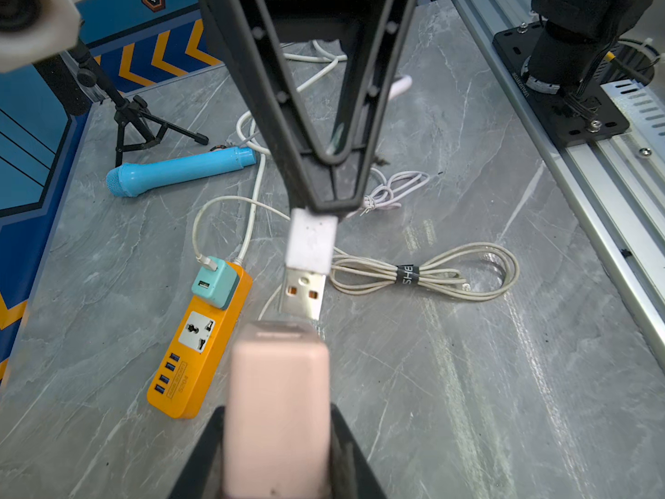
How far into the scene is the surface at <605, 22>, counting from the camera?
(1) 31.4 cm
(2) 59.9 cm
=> (1) 31.4 cm
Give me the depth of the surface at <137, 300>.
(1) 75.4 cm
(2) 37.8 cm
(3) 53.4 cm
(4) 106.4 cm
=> (2) 37.8 cm
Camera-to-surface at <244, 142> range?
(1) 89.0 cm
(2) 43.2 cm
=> (2) 43.2 cm
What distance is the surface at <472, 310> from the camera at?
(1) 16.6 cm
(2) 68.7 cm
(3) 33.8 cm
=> (3) 33.8 cm
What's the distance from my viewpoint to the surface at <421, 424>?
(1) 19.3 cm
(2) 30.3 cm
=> (2) 30.3 cm
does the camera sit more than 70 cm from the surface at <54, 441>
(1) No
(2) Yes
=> (1) No
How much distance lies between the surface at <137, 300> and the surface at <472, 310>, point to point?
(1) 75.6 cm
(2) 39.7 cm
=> (2) 39.7 cm
